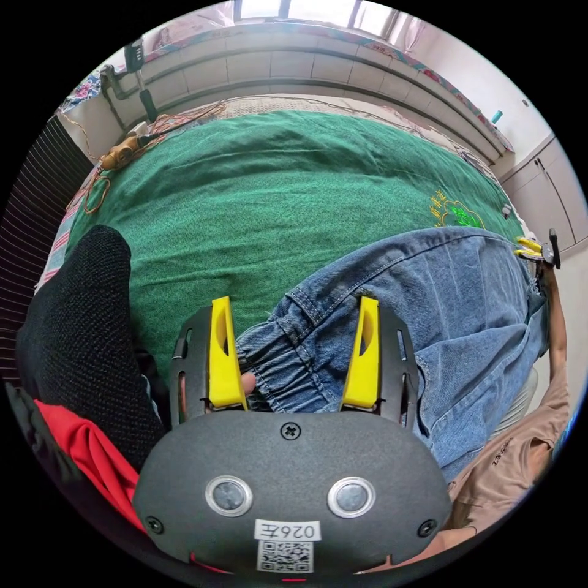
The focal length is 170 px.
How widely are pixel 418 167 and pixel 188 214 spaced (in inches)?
17.32

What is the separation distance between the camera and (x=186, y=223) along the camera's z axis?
18.8cm

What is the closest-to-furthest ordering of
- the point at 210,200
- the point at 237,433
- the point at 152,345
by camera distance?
the point at 237,433, the point at 152,345, the point at 210,200

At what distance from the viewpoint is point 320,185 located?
0.217 meters

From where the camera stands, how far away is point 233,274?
0.178 meters

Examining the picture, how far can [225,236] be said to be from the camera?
7.36 inches

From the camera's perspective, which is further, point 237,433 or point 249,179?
point 249,179

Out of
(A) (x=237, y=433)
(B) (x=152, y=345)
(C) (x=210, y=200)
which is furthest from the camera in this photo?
(C) (x=210, y=200)

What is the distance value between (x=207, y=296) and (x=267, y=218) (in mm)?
114

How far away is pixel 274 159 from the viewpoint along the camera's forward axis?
0.698ft

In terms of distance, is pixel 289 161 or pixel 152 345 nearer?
pixel 152 345

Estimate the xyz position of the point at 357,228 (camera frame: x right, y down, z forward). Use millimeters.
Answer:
(76, -89, 201)

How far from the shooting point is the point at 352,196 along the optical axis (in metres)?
0.215

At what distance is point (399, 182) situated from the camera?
24.2 centimetres

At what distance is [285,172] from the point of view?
21.8cm

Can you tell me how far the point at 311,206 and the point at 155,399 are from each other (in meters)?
0.294

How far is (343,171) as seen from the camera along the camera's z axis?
0.231 meters

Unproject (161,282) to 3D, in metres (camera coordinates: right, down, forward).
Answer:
(-0.167, -0.020, 0.172)

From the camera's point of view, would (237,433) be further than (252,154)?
No

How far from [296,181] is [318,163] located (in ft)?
0.190

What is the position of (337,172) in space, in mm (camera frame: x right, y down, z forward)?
(65, -203, 230)

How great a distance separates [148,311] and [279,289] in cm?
16.8

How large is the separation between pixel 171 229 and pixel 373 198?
29.2 centimetres
